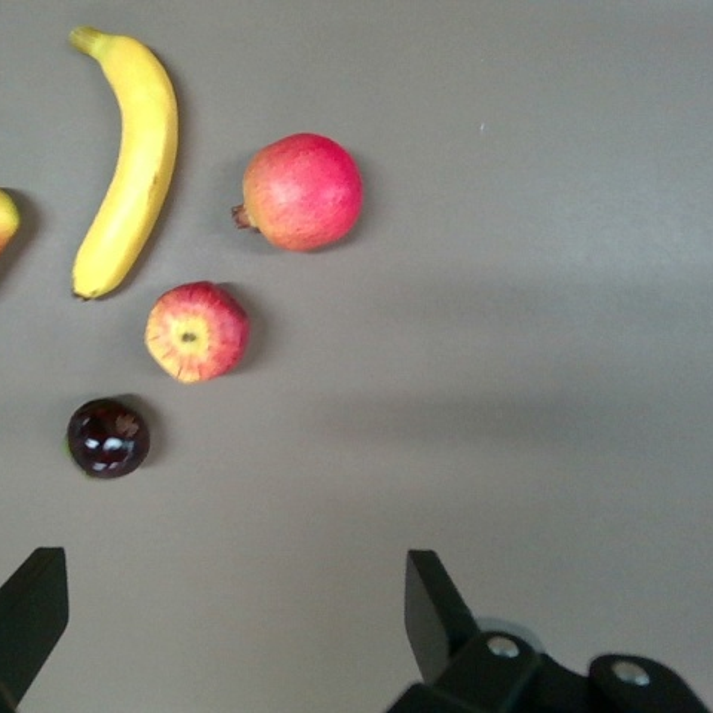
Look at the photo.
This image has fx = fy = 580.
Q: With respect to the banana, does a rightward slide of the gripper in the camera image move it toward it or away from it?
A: away from it
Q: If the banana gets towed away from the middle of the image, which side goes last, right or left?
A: right
